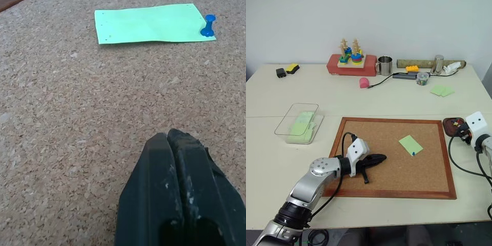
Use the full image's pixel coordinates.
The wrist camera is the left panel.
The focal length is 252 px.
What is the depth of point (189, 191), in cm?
6.3
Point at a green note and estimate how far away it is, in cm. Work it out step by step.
Position in the image: (152, 23)
Opposite edges: (95, 25), (214, 22)
Size in the image = √((214 - 95)² + (25 - 22)²) = 119 px
Real size ≈ 7.6 cm
Distance = focal length × real size / size in the image = 252 × 7.6 / 119 = 16.1 cm
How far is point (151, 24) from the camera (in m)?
0.166
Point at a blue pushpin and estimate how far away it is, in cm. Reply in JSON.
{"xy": [209, 24], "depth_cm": 15.7}
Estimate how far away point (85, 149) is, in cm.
10.4
